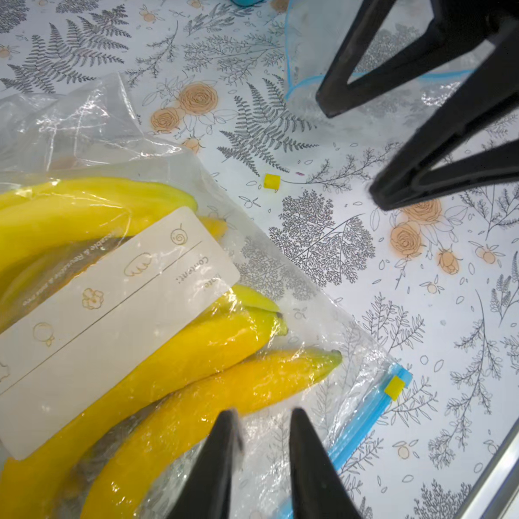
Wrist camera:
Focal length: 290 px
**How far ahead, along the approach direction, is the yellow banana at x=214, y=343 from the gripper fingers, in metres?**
~0.064 metres

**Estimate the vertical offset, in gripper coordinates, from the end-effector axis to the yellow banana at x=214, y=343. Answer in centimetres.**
down 2.6 centimetres

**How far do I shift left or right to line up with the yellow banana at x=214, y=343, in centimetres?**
left 2.4 centimetres

